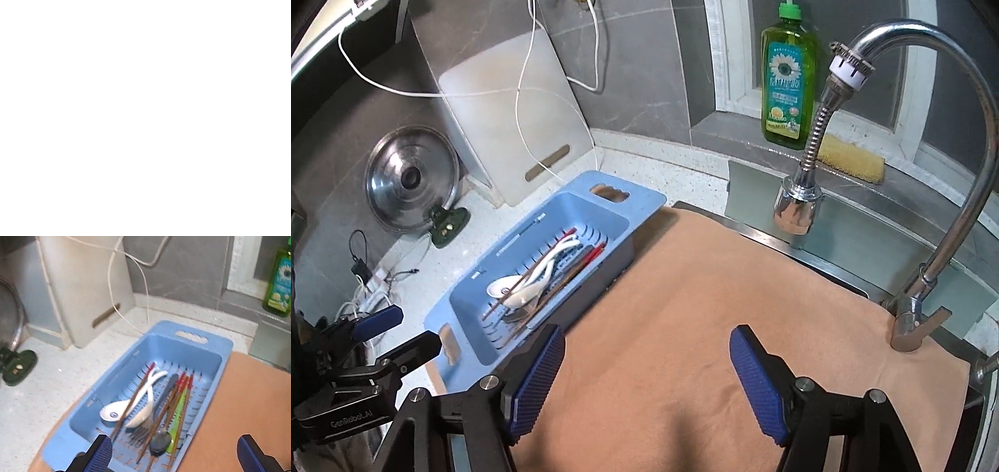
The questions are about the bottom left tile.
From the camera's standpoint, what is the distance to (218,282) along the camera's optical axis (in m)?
0.50

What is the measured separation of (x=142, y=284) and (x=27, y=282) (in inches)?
14.89

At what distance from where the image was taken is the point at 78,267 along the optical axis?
445 mm

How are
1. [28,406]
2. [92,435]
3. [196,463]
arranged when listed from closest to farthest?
[196,463] < [92,435] < [28,406]

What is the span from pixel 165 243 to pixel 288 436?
22.56 inches

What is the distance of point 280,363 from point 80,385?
505 millimetres

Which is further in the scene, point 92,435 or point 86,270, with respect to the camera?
point 86,270

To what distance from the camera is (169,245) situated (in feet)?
1.63

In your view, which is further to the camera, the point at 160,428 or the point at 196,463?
the point at 160,428

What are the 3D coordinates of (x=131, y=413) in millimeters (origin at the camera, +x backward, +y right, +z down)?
(-349, -29, 109)

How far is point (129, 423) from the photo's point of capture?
303mm

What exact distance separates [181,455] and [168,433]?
81 millimetres

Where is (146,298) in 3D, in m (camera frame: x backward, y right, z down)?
(-0.652, -0.001, -0.192)

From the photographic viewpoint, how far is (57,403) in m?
0.39

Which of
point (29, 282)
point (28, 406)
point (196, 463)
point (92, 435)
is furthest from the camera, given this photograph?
point (29, 282)

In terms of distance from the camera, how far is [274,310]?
461 mm

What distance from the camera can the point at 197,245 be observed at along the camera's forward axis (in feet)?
1.51

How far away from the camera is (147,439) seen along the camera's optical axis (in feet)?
0.95

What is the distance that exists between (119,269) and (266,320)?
0.47 meters

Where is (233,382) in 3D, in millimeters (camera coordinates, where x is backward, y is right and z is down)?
(-358, 179, 55)

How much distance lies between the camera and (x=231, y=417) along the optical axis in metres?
0.30

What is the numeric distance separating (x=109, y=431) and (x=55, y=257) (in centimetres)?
40.5
